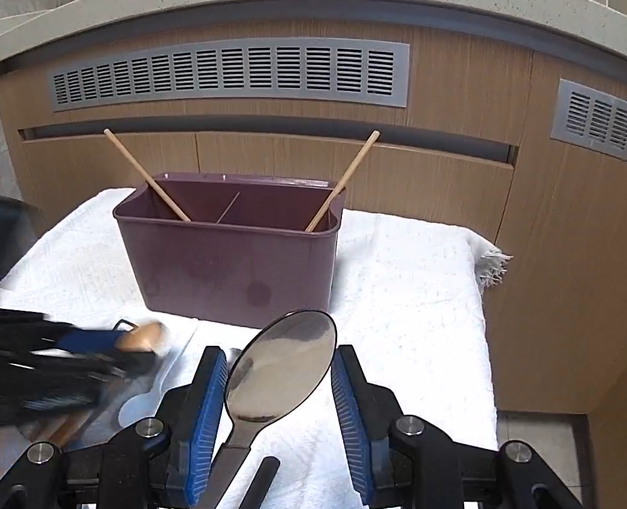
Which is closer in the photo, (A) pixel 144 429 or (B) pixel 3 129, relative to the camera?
(A) pixel 144 429

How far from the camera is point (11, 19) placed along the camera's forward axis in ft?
1.56

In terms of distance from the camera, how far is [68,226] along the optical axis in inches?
17.60

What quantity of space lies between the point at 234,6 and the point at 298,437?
0.47 metres

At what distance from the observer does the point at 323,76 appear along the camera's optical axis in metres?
0.42

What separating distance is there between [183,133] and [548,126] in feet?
1.64

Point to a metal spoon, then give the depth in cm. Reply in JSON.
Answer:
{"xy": [280, 368], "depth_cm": 12.8}

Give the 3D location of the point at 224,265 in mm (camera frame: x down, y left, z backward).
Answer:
(8, 69, -283)

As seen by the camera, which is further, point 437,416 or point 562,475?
point 562,475

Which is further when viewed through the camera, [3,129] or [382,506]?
[3,129]

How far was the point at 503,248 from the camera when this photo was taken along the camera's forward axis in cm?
48.3

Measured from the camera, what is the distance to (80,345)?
20.9 cm

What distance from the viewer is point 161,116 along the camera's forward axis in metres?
0.50

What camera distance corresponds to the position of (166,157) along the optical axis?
530 mm

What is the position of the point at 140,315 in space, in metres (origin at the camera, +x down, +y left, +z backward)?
(0.058, 0.164, -0.325)

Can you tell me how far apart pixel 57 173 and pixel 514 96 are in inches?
30.55

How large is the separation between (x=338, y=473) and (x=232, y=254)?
6.89 inches

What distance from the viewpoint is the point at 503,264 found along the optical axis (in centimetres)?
49.1
